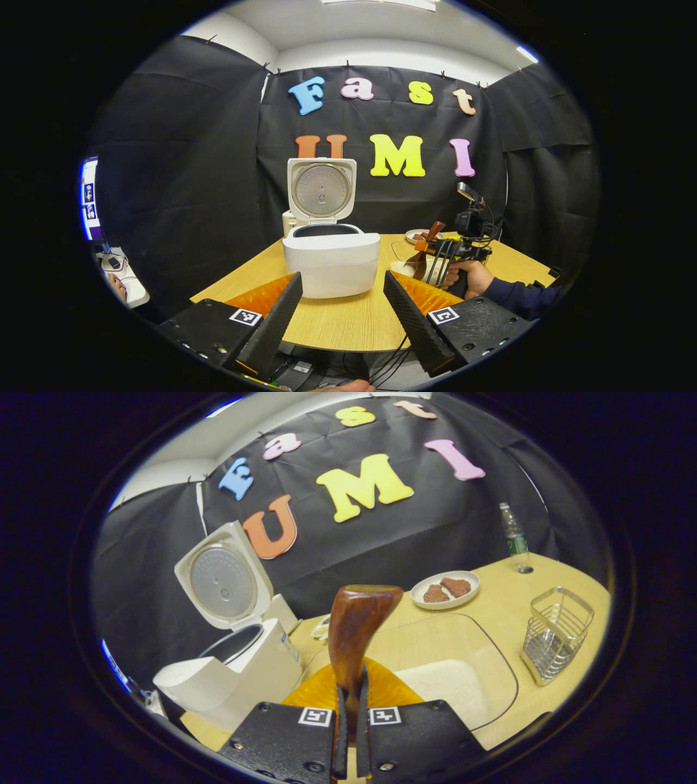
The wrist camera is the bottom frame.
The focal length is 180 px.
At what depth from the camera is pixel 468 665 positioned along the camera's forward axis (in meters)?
0.193

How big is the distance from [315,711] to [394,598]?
0.072 metres

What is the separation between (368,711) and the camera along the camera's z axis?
0.064 meters

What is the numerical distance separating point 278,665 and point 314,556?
59.8 cm

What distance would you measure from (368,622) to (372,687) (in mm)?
52

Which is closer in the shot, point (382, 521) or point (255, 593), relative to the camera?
point (255, 593)

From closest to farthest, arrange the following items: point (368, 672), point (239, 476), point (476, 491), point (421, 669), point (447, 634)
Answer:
point (368, 672), point (421, 669), point (447, 634), point (476, 491), point (239, 476)

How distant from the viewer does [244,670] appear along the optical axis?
0.174 m

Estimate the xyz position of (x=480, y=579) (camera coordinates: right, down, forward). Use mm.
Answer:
(426, -47, 452)

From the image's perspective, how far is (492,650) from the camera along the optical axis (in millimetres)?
205

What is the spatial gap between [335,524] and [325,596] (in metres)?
0.375

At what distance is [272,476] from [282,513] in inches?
11.02

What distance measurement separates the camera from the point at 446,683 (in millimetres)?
184

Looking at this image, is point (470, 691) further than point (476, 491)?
No

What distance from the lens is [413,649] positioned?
317 millimetres

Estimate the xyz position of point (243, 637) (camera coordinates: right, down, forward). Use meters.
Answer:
(-0.259, 0.124, 0.356)

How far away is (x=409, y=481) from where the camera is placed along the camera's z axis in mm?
561

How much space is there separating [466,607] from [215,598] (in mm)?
617

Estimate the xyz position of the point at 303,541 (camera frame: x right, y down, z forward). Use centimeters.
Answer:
(-21.0, -26.3, 75.0)

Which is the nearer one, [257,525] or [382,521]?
[382,521]

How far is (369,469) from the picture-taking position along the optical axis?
1.913 feet

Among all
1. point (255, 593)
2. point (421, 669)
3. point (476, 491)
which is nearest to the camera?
point (421, 669)

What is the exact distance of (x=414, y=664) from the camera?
275 mm
